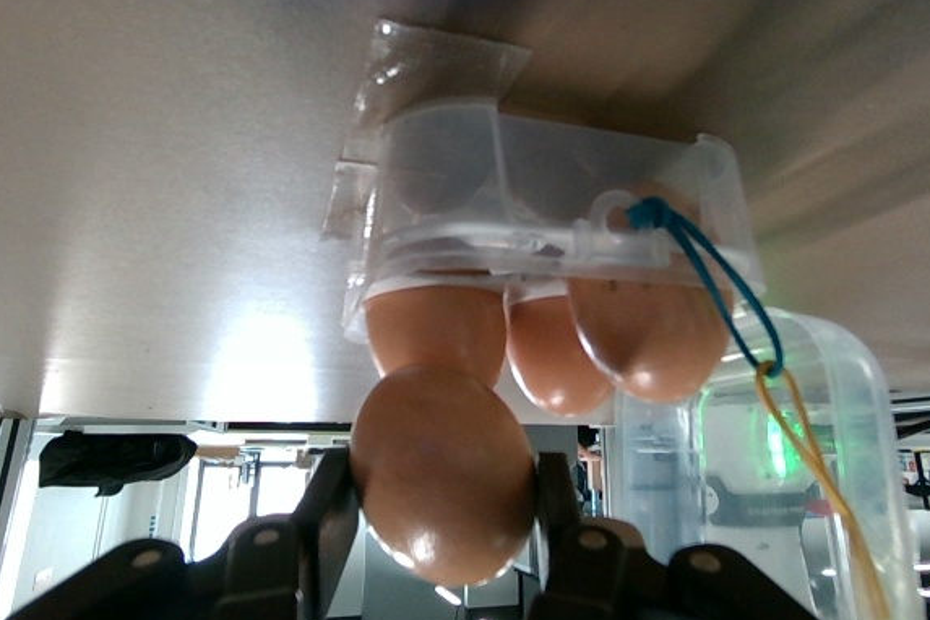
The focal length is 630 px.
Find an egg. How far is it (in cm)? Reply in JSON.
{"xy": [442, 460], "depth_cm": 14.4}
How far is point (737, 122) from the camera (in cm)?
14.3
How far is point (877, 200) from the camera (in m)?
0.184
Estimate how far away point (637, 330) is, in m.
0.143
